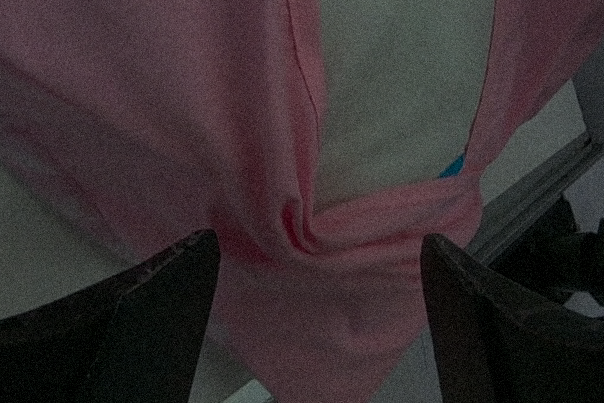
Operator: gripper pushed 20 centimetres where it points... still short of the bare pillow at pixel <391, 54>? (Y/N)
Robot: N
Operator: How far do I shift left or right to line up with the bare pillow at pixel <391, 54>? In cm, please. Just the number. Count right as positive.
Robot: 2.8
